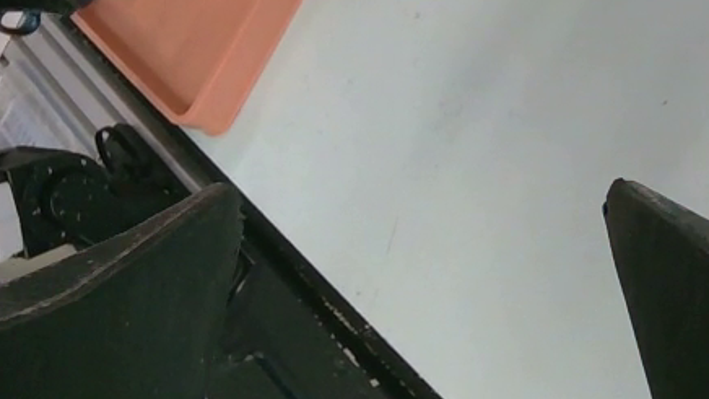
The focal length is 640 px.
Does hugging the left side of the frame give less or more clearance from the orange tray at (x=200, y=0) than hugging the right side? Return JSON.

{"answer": "less"}

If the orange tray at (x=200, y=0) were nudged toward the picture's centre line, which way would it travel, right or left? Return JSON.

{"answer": "right"}

